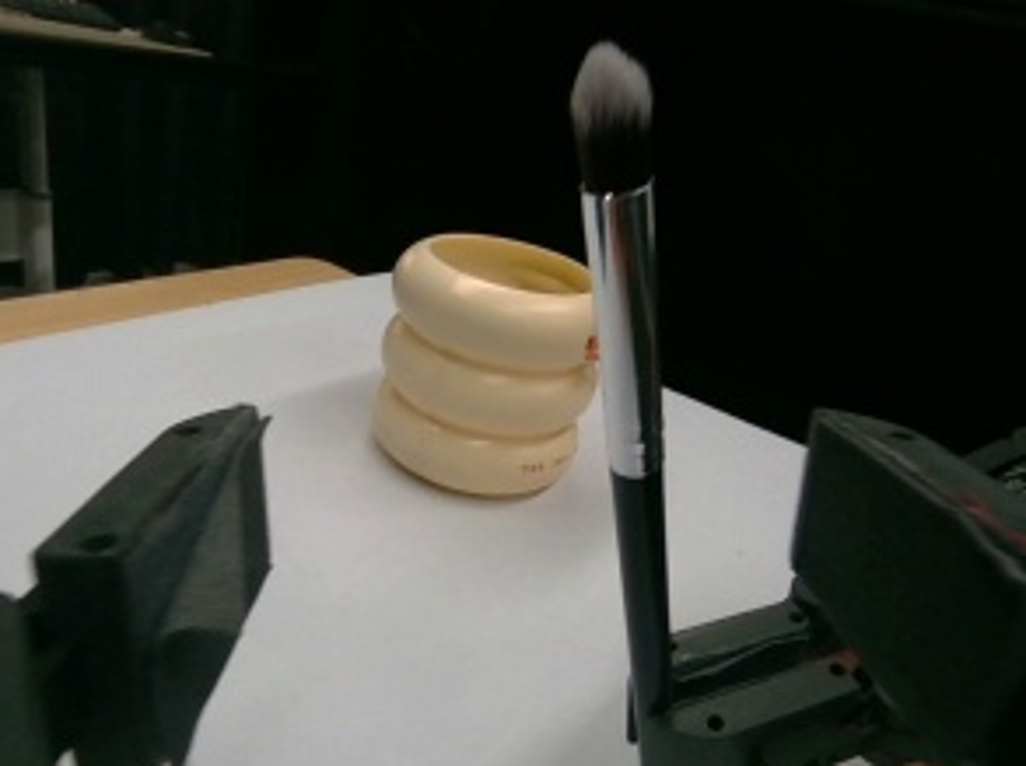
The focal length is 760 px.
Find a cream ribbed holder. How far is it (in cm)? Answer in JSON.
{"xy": [488, 389], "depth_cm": 31.9}
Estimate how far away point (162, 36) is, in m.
1.279
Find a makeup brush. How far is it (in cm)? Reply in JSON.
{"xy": [611, 96], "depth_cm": 7.7}
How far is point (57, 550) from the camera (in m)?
0.068
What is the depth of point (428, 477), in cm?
34.4
